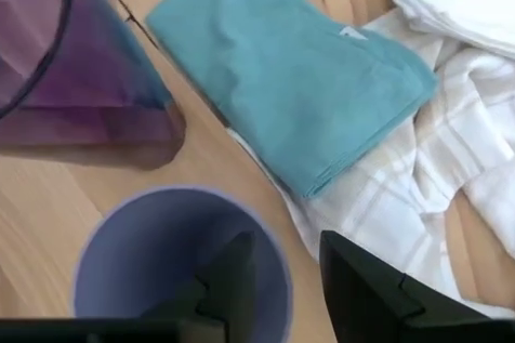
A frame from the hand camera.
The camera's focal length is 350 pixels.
### which way from the gripper is the teal cloth at [313, 90] in the image, left or right?
(a) left
(b) right
(b)

### If the white towel at [503, 18] stays put, which way does the teal cloth at [313, 90] go to reach it, right or left?
(a) right
(b) left
(a)

### In which direction, left or right, would the purple tumbler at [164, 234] need to slide to be horizontally centred in this wrist-camera image?
(a) left
(b) right
(b)

### vertically in the picture, does the white towel at [503, 18] go down or up to reach the teal cloth at [313, 90]?
(a) up
(b) down
(b)

